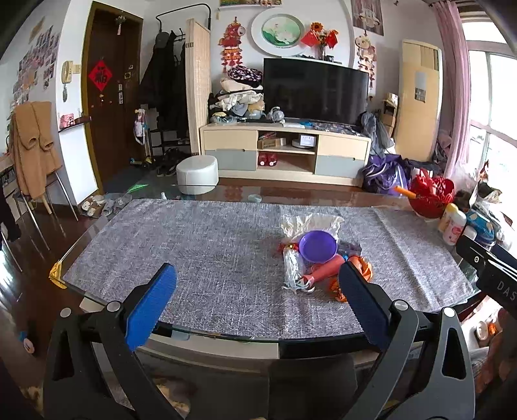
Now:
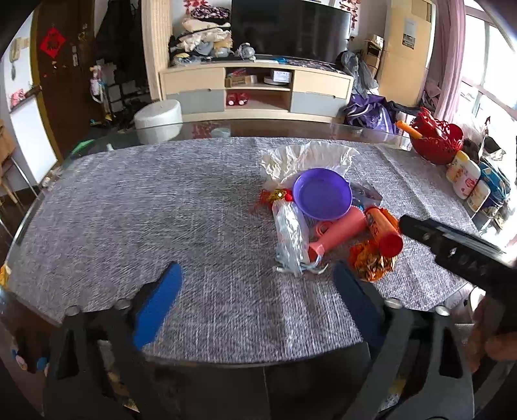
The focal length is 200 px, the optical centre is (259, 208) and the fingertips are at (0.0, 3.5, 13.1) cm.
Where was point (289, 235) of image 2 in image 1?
[290, 267]
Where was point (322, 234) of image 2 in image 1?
[314, 271]
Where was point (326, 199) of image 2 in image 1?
[320, 250]
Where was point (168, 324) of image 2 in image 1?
[214, 313]
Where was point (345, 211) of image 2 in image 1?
[331, 257]
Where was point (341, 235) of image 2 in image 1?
[326, 271]
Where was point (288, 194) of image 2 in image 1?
[296, 246]
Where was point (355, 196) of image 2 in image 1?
[343, 249]
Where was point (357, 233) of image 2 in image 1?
[337, 271]
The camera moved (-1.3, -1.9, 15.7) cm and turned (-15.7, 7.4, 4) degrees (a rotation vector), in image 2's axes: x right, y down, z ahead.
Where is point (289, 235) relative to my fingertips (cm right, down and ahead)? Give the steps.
In image 1: (290, 267)
Lens distortion: too large to triangulate
Depth by eye ≈ 17.2 cm
Right of the camera = (x - centre x) * depth / focal length = (289 - 259) * 17.2 / 200 = 2.6 cm
Down from the camera = (y - centre y) * depth / focal length = (235 - 208) * 17.2 / 200 = 2.3 cm
From the fingertips = (right, down, depth) - fingertips = (2.6, 2.3, 17.2) - (0.0, 3.5, 13.1) = (2.6, -1.2, 4.1) cm
Would the fingertips close on that exact spot? no
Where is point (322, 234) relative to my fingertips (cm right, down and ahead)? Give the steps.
In image 1: (314, 271)
Lens distortion: too large to triangulate
Depth by eye ≈ 22.3 cm
Right of the camera ≈ 7.4 cm
Down from the camera ≈ 3.1 cm
From the fingertips = (right, down, depth) - fingertips = (7.4, 3.1, 22.3) - (0.0, 3.5, 13.1) = (7.4, -0.4, 9.2) cm
Would the fingertips close on that exact spot? no
